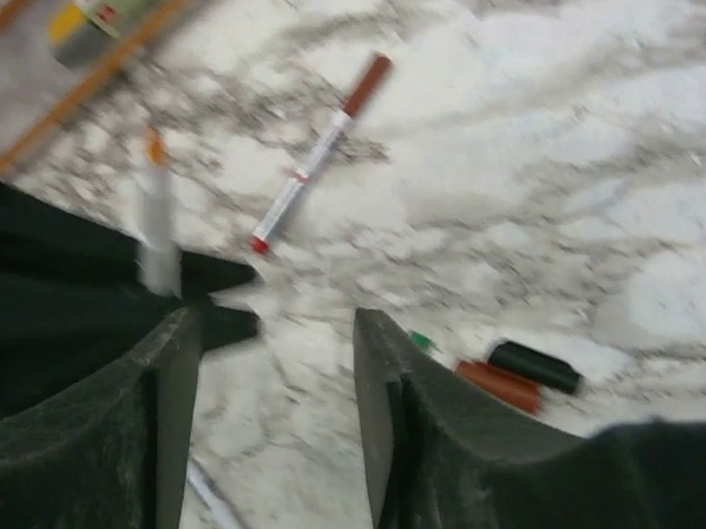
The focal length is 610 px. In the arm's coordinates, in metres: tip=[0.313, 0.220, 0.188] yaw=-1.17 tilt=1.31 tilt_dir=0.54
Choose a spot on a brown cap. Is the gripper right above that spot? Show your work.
Brown cap: at (508, 382)
Going straight down, the gripper lands at: (458, 405)
Error right in the picture ≈ 0.026 m
Error up in the picture ≈ 0.007 m
Picture right, in the arm's axes = (cos(yaw), sin(yaw)) = (cos(-1.17), sin(-1.17)) = (0.390, -0.921)
Picture up, in the arm's axes = (-sin(yaw), cos(yaw)) = (0.921, 0.390)
Move = error right · picture right + error up · picture up = 0.026 · (0.390, -0.921) + 0.007 · (0.921, 0.390) = (0.017, -0.021) m
Target = tip + move = (0.313, 0.220) + (0.017, -0.021) = (0.330, 0.199) m
Distance to move = √(0.017² + (-0.021)²) = 0.027 m
Lined up (within 0.02 m)? 0.027 ≥ 0.02, so no
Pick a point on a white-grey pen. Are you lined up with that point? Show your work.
White-grey pen: at (201, 482)
Going straight down, the gripper lands at: (458, 405)
Error right in the picture ≈ -0.149 m
Error up in the picture ≈ -0.032 m
Picture right, in the arm's axes = (cos(yaw), sin(yaw)) = (cos(-1.17), sin(-1.17)) = (0.390, -0.921)
Picture up, in the arm's axes = (-sin(yaw), cos(yaw)) = (0.921, 0.390)
Move = error right · picture right + error up · picture up = -0.149 · (0.390, -0.921) + (-0.032) · (0.921, 0.390) = (-0.088, 0.125) m
Target = tip + move = (0.313, 0.220) + (-0.088, 0.125) = (0.225, 0.345) m
Distance to move = √((-0.088)² + 0.125²) = 0.153 m
Lined up (within 0.02 m)? 0.153 ≥ 0.02, so no
